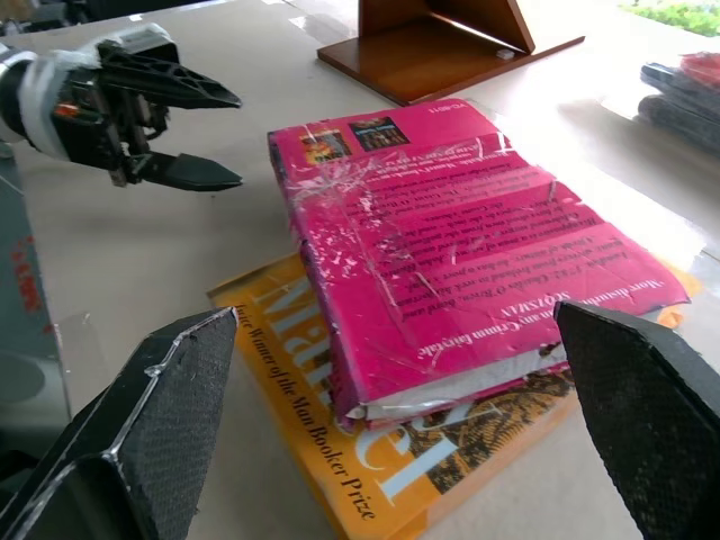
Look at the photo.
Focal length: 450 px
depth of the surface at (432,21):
0.545 meters.
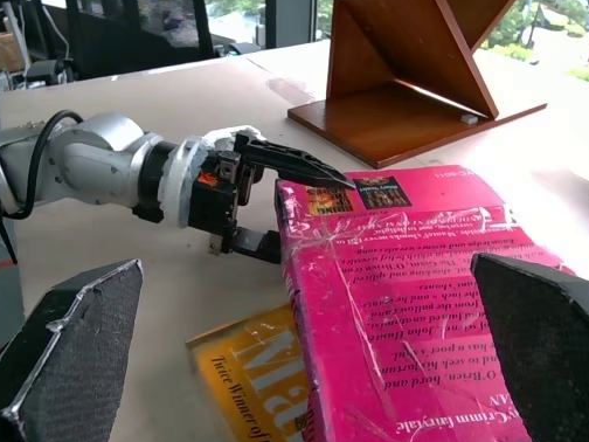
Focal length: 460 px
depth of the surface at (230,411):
0.217 meters.
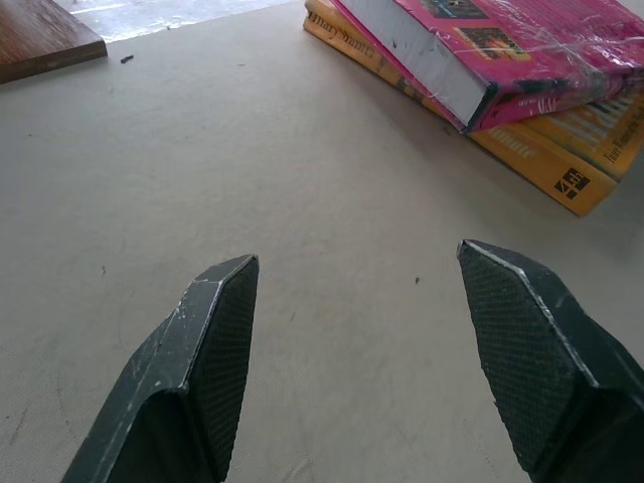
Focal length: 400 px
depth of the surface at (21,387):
0.125 meters.
